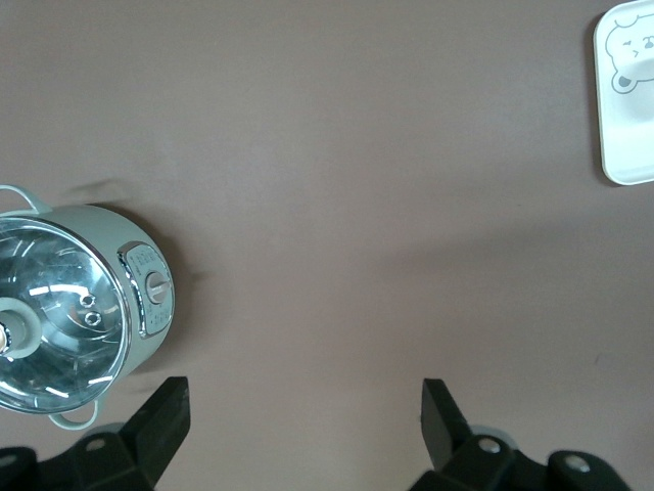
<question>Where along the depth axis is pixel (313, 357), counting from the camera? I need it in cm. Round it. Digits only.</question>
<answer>59</answer>
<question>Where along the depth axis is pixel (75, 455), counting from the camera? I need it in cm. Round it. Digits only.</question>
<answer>10</answer>
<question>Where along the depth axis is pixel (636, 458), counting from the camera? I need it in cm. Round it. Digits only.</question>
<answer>59</answer>
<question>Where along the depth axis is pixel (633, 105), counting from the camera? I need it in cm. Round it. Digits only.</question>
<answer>51</answer>
